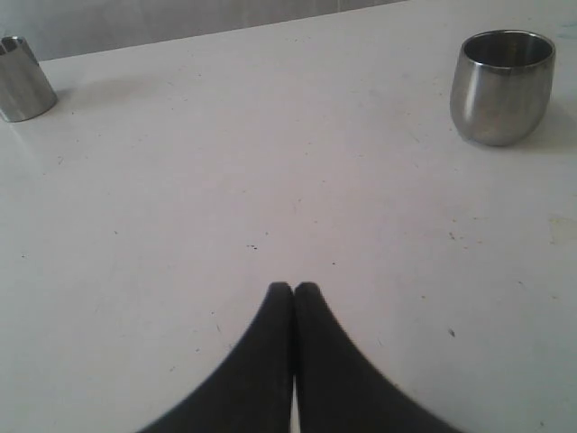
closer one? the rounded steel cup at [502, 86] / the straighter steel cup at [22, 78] The rounded steel cup, it seems.
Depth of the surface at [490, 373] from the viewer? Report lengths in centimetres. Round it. I'd say 23 cm.
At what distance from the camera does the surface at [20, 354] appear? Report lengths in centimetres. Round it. 27 cm or so.
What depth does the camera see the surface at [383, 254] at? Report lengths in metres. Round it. Approximately 0.30 m.
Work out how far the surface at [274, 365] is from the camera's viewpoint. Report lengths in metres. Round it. Roughly 0.08 m.
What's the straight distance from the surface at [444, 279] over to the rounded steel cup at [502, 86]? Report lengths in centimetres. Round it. I'd say 16 cm.
